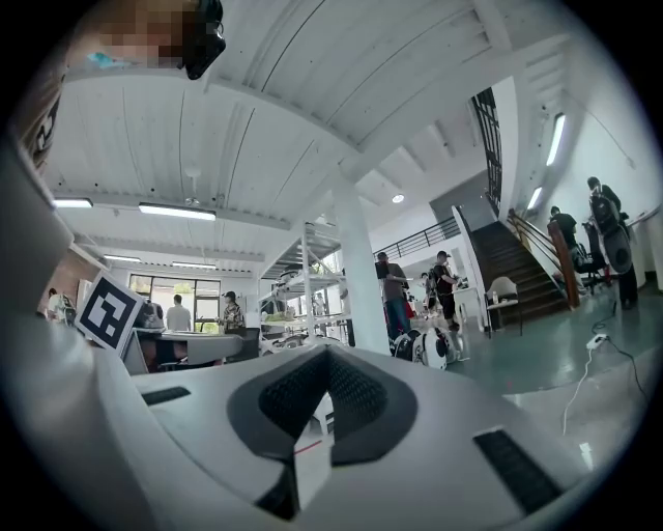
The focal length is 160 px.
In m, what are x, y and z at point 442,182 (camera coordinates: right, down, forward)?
(4.363, -3.207, 4.878)

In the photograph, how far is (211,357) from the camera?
0.431 feet

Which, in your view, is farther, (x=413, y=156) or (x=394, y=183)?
(x=394, y=183)

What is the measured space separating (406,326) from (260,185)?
2841 mm

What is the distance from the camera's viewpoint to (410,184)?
18.853 ft

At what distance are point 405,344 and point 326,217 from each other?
4607 mm

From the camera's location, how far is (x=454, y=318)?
2.162 metres

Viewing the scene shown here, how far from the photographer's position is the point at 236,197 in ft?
6.439

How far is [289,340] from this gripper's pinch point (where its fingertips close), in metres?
1.982

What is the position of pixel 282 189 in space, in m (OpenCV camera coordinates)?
(-0.670, -1.051, 2.005)

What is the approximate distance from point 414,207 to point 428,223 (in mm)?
930

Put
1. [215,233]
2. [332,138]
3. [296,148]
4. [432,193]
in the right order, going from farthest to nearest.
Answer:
[432,193]
[215,233]
[296,148]
[332,138]

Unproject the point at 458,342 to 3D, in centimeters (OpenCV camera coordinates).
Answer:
(171.4, 104.7, 161.6)

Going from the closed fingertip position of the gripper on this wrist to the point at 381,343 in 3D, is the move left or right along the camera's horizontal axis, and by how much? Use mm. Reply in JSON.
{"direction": "right", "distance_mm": 456}

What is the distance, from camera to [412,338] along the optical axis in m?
1.353

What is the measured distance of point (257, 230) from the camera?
2.920 meters

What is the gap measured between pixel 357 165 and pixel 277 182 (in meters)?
1.057

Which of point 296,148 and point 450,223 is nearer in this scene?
point 296,148

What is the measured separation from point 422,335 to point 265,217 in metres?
2.772

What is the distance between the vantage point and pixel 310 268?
1413 millimetres

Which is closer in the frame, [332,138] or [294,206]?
[332,138]

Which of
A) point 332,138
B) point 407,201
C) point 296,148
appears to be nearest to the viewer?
point 332,138

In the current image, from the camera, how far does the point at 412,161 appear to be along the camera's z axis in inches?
183.09

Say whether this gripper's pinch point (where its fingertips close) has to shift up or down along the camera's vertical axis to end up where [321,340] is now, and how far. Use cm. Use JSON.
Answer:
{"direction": "down", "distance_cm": 61.0}

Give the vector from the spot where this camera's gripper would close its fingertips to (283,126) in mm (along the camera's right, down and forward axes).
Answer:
(-445, -1387, 1071)

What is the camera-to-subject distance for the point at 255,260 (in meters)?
3.892

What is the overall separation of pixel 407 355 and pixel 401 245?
18.774 feet
